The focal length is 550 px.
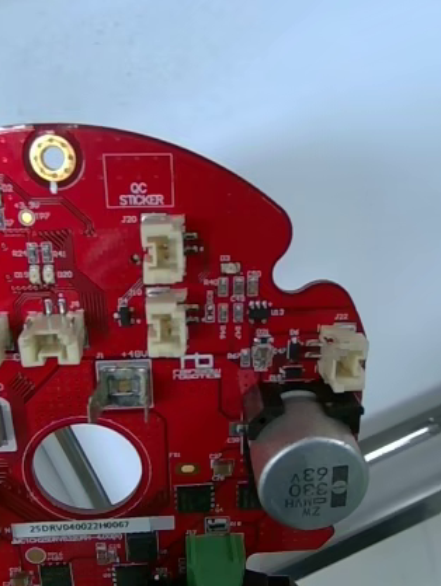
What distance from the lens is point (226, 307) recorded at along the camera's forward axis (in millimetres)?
91

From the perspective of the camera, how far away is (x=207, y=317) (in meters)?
0.091

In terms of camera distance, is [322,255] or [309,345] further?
[322,255]

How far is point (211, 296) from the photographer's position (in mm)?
90

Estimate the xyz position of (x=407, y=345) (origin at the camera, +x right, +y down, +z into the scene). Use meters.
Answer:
(0.074, 0.021, 0.216)

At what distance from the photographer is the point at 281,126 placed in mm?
184

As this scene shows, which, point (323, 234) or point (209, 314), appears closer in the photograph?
point (209, 314)

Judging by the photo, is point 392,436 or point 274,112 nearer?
point 274,112

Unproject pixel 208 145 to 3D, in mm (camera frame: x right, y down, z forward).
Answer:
(-4, -47, 180)

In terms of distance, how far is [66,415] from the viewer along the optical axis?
93 mm

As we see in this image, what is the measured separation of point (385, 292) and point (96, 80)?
12.3 centimetres

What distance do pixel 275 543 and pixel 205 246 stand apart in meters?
0.061

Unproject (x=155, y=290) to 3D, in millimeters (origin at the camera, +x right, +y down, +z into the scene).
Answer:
(-10, 0, 88)

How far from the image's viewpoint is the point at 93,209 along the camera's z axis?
3.29 inches

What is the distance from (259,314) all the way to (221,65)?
0.366ft

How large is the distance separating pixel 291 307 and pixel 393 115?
0.126m

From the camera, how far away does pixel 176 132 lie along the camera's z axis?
177 mm

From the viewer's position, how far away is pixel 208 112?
0.583 feet

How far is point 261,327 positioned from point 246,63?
0.114m

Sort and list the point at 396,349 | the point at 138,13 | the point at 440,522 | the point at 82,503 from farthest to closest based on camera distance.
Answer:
1. the point at 440,522
2. the point at 396,349
3. the point at 82,503
4. the point at 138,13

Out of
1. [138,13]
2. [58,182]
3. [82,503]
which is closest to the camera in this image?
[58,182]

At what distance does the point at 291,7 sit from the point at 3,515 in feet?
0.531

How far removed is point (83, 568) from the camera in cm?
10.3
